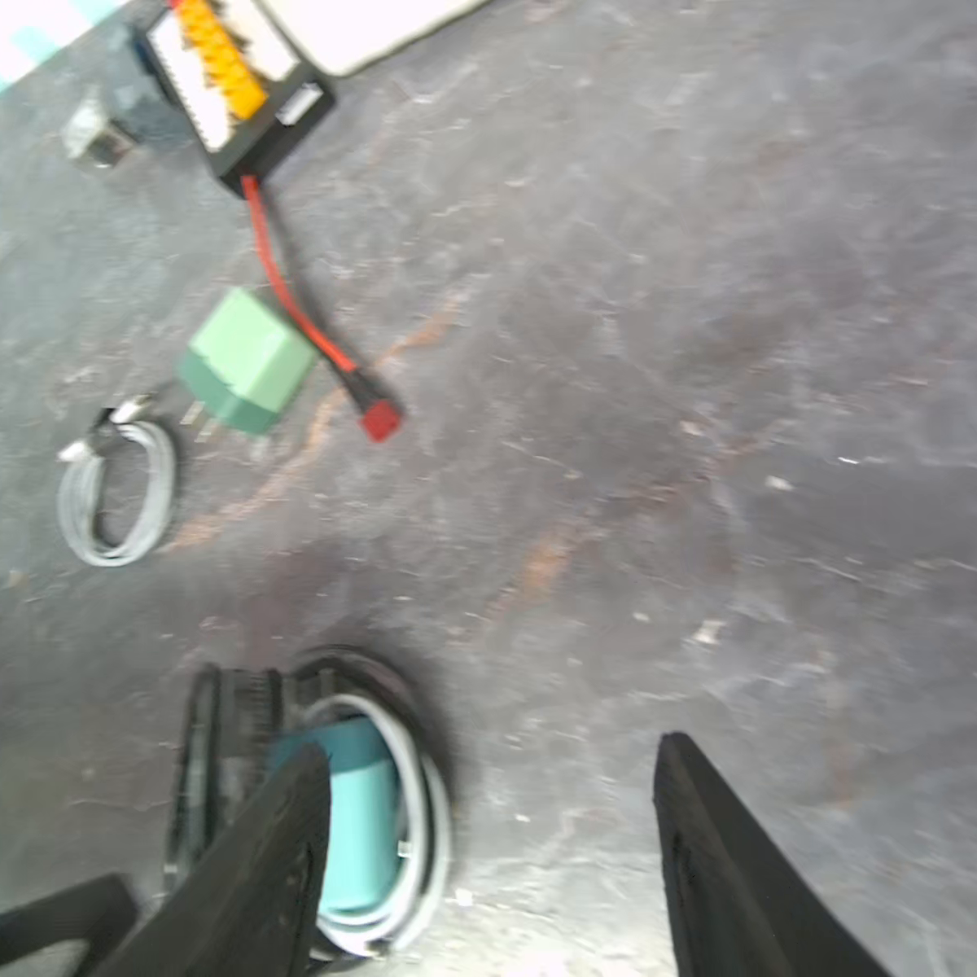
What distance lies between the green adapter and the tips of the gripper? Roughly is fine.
About 18 cm from the green adapter.
